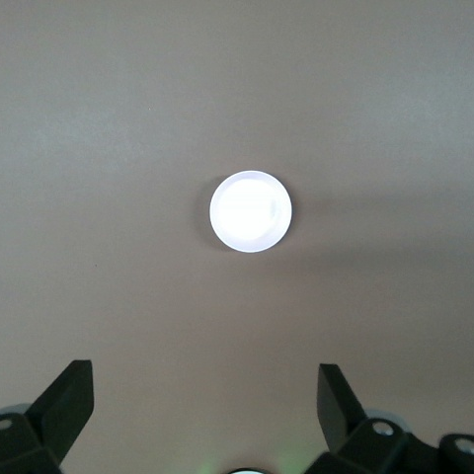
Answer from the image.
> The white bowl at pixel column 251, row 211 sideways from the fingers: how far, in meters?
Right: 0.042m.
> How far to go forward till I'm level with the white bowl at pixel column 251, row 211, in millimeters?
437mm.
